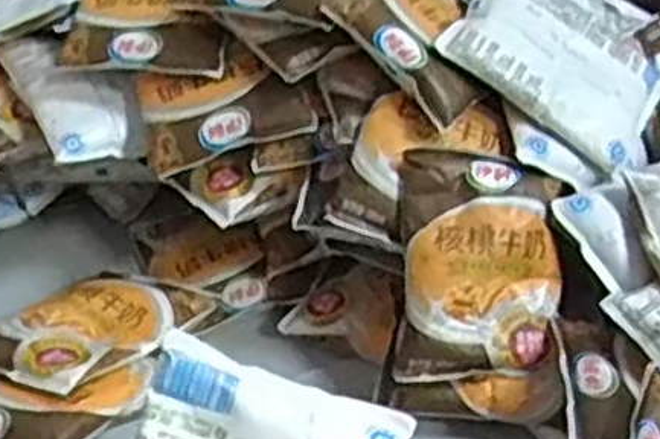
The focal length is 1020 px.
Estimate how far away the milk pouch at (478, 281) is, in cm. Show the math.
Edge pixels: (448, 149), (448, 380)
Real size: about 12.5 cm
Size in the image = 380 - 149 = 231 px
Depth = focal length * real size / size in the image = 1020 * 12.5 / 231 = 55.2 cm
